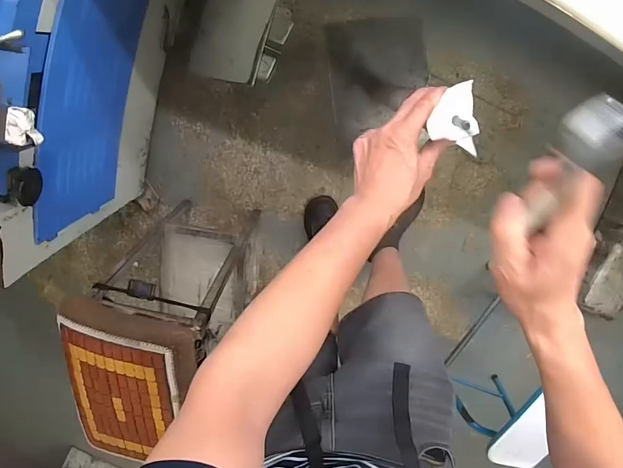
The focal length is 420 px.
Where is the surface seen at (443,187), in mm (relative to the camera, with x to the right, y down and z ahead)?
(370, -131, 1138)

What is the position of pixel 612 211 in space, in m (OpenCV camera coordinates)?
(0.956, -0.062, 1.097)

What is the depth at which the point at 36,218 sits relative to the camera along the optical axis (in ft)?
2.128

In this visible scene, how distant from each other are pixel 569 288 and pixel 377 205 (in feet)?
0.670

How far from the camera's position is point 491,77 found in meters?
1.038

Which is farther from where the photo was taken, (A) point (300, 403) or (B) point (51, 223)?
(B) point (51, 223)

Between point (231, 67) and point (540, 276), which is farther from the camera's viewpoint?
point (231, 67)

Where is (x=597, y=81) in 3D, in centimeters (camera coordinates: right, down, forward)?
(83.9, -45.6, 98.2)

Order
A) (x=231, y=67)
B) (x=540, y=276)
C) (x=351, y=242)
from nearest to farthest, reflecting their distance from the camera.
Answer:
1. (x=540, y=276)
2. (x=351, y=242)
3. (x=231, y=67)

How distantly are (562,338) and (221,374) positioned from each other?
0.260m

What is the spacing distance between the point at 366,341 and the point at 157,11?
2.821ft

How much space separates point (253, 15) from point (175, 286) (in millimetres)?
689

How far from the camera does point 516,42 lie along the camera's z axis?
976mm

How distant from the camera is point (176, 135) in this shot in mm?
1131

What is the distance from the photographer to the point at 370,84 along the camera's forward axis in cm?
106.3

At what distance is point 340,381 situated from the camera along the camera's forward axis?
650mm

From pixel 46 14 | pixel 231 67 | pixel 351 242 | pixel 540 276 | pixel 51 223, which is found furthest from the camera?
pixel 231 67

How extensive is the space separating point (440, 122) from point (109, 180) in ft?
2.496

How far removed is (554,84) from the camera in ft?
3.353

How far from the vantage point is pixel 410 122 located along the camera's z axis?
40.7cm

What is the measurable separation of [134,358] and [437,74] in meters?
0.983

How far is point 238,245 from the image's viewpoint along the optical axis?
97.6 cm
